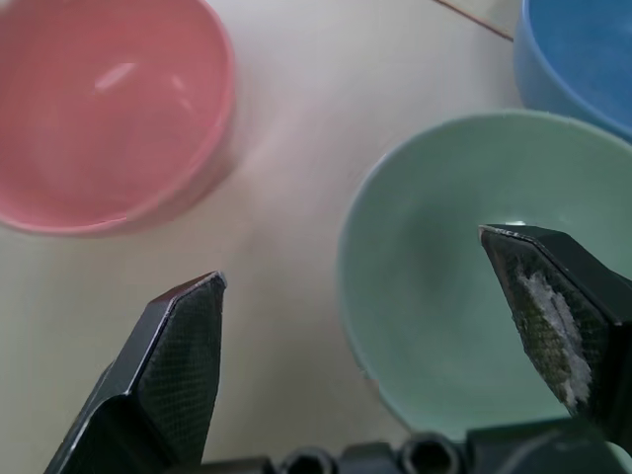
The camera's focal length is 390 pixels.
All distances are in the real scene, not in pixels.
Operator: Compute the norm of the vector from the spot at pixel [209, 21] to the spot at pixel [80, 185]. Use a full sentence.
Robot: The estimated distance from the spot at pixel [80, 185] to the spot at pixel [209, 21] is 104 mm.
Operator: Can you tell me whether the spot at pixel [172, 199] or the spot at pixel [559, 325] is closer to the camera? Use a full sentence.
Robot: Depth-wise, of the spot at pixel [172, 199] and the spot at pixel [559, 325], the nearer is the spot at pixel [559, 325].
Operator: From where the camera stands, is the spot at pixel [80, 185] or the spot at pixel [190, 313] closer? Use a full sentence.
Robot: Between the spot at pixel [80, 185] and the spot at pixel [190, 313], the lens is nearest to the spot at pixel [190, 313].
Operator: please estimate depth for the spot at pixel [202, 263]
Use a full sentence.
Robot: Along the camera's viewing axis, the spot at pixel [202, 263] is 183 mm out.
Operator: I want to know how far the spot at pixel [209, 21] is from the camera. Use a full sentence.
Robot: The image puts the spot at pixel [209, 21] at a depth of 184 mm.
Operator: I'm checking: the spot at pixel [313, 158] further than 100 mm from the camera?
Robot: Yep
